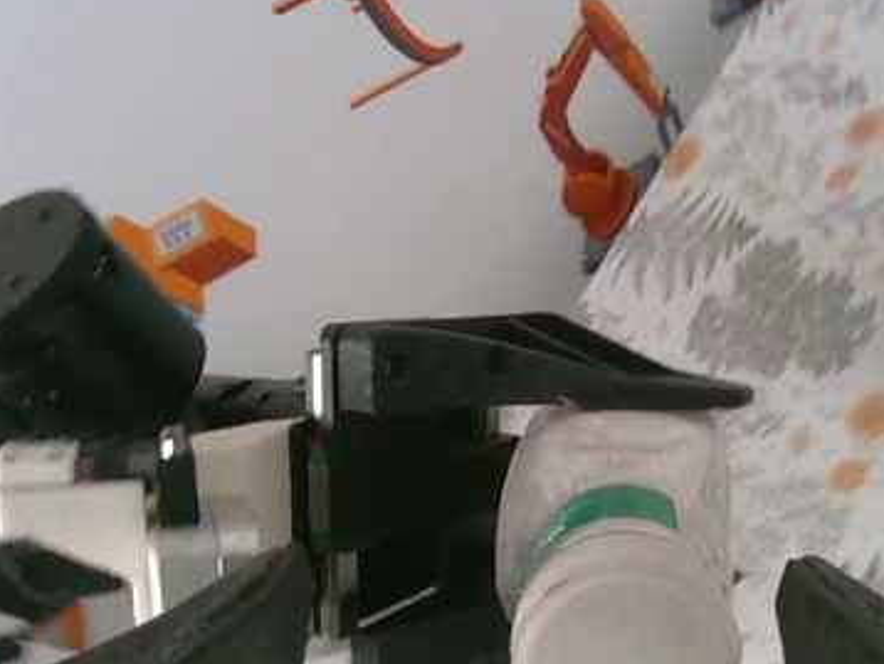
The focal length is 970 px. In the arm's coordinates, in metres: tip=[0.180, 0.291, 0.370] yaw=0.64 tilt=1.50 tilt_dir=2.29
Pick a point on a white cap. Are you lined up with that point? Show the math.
White cap: at (628, 635)
Spot straight below the gripper: (627, 609)
Gap right in the image ≈ -0.003 m
Gap up in the image ≈ -0.003 m
Image right, in the arm's axes = (cos(yaw), sin(yaw)) = (cos(0.64), sin(0.64)) = (0.802, 0.597)
Image up, in the arm's axes = (-sin(yaw), cos(yaw)) = (-0.597, 0.802)
Move = gap right * image right + gap up * image up = -0.003 * (0.802, 0.597) + (-0.003) * (-0.597, 0.802) = (-0.001, -0.004) m
New position = tip + move = (0.180, 0.291) + (-0.001, -0.004) = (0.179, 0.287) m
Length of the move = sqrt((-0.001)^2 + (-0.004)^2) = 0.004 m
Lined up (within 0.02 m)? 0.004 < 0.02, so yes
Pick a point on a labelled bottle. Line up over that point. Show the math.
Labelled bottle: at (616, 566)
Spot straight below the gripper: (627, 609)
Gap right in the image ≈ -0.001 m
Gap up in the image ≈ 0.007 m
Image right, in the arm's axes = (cos(yaw), sin(yaw)) = (cos(0.64), sin(0.64)) = (0.802, 0.597)
Image up, in the arm's axes = (-sin(yaw), cos(yaw)) = (-0.597, 0.802)
Move = gap right * image right + gap up * image up = -0.001 * (0.802, 0.597) + 0.007 * (-0.597, 0.802) = (-0.005, 0.005) m
New position = tip + move = (0.180, 0.291) + (-0.005, 0.005) = (0.175, 0.296) m
Length of the move = sqrt((-0.005)^2 + 0.005^2) = 0.007 m
Already lined up (within 0.02 m)? 0.007 < 0.02, so yes
